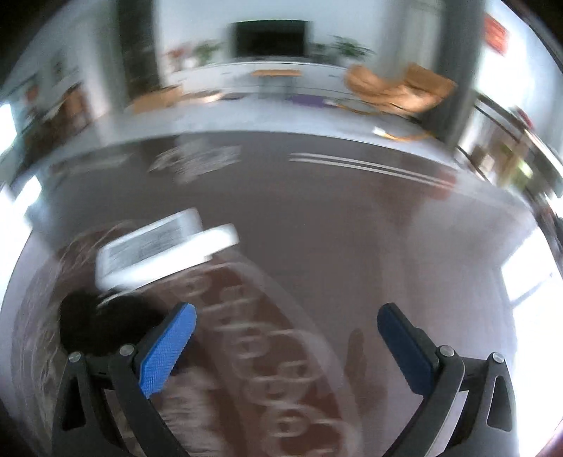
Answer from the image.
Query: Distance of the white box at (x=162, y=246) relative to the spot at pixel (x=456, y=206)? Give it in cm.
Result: About 32cm
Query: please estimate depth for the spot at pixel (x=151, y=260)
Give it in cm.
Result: About 15cm
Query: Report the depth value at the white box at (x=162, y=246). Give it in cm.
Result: About 16cm
